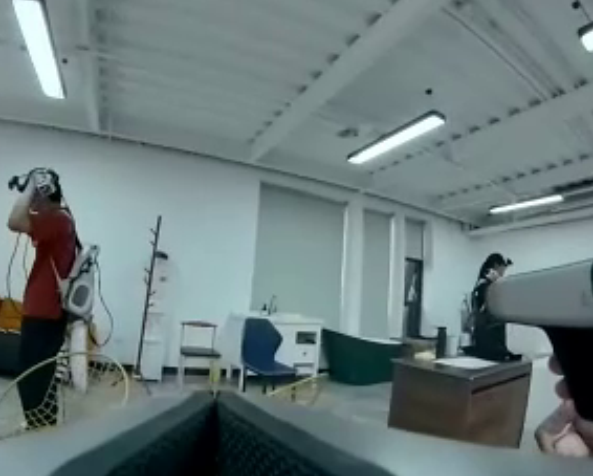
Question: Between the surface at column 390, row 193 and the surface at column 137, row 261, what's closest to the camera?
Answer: surface at column 137, row 261

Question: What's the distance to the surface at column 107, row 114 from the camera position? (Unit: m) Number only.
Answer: 3.1

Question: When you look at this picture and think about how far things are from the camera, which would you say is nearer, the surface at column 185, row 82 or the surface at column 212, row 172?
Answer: surface at column 185, row 82

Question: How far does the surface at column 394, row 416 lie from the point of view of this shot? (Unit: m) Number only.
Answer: 1.7

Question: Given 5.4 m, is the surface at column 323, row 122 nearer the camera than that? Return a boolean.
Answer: True

